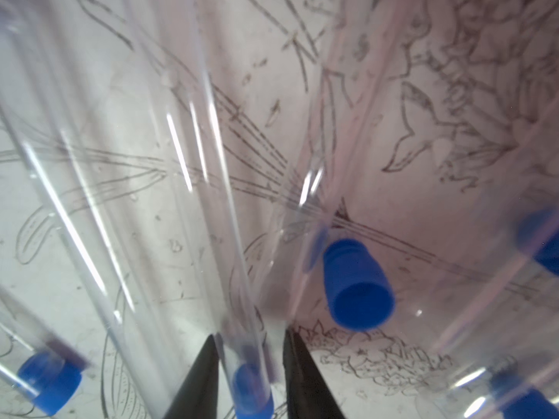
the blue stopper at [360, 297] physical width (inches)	0.6
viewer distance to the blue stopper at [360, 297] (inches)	2.5
